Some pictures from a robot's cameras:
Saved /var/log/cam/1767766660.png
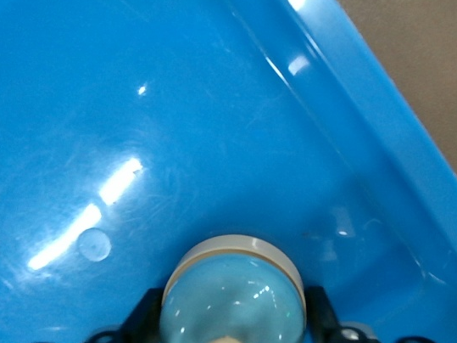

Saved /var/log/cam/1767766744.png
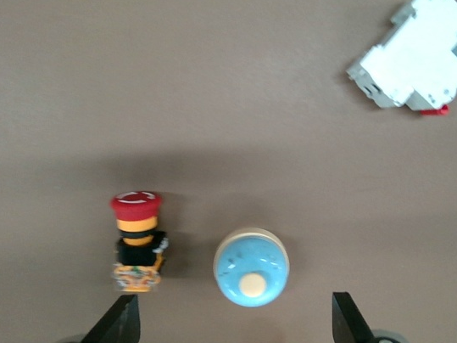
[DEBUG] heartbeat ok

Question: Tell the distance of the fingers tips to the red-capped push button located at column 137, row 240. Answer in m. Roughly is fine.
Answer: 0.13 metres.

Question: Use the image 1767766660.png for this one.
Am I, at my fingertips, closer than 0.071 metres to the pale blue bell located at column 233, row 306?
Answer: Yes.

